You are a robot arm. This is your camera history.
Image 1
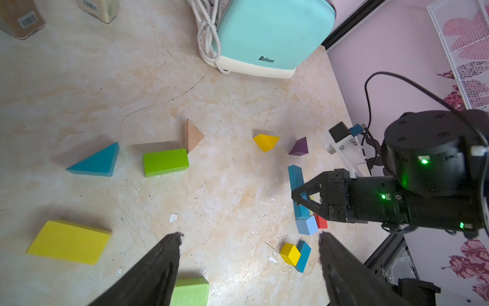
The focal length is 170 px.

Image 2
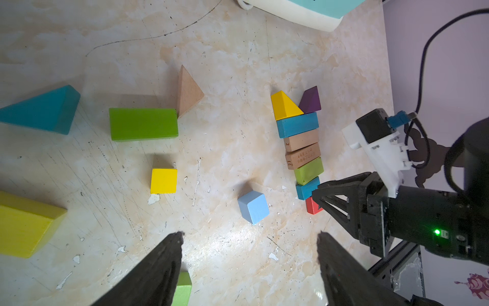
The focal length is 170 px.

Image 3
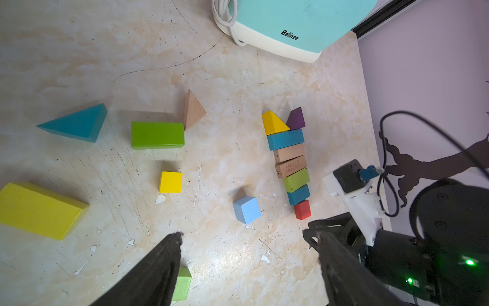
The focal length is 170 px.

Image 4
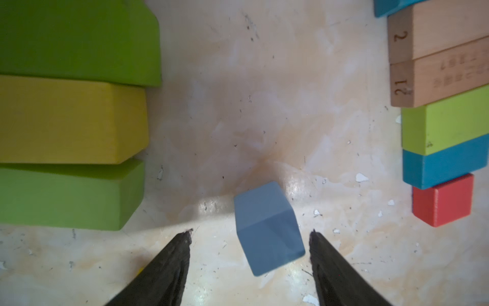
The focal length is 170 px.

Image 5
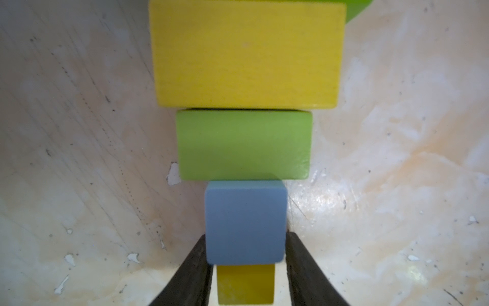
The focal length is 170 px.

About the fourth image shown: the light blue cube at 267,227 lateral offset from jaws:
right: 0.4 inches
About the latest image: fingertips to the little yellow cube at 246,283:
0.9 inches
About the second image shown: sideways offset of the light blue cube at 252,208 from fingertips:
right: 0.3 inches
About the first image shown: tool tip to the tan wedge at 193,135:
8.6 inches
